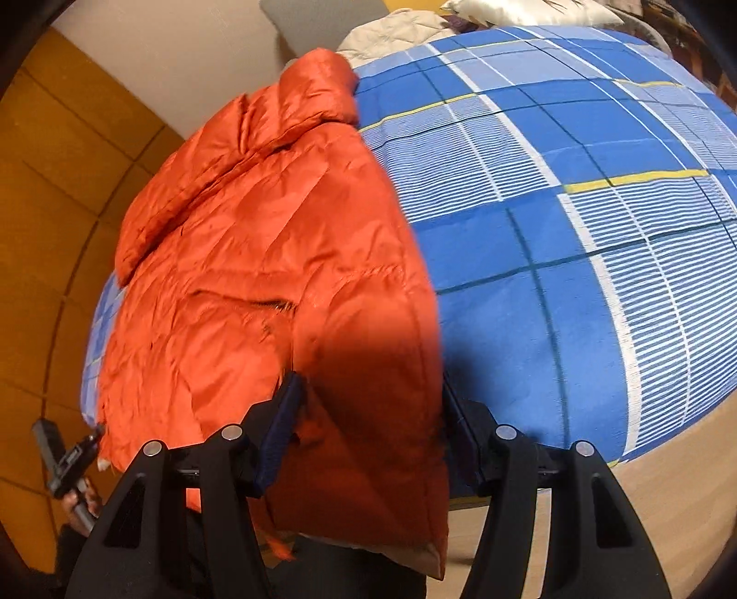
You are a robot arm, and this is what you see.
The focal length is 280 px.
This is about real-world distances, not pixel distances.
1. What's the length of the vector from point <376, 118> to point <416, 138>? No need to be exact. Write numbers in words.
three inches
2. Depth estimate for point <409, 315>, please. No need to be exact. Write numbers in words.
four inches
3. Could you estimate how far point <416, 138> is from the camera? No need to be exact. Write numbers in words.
eight inches
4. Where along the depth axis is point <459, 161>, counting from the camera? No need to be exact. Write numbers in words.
seven inches
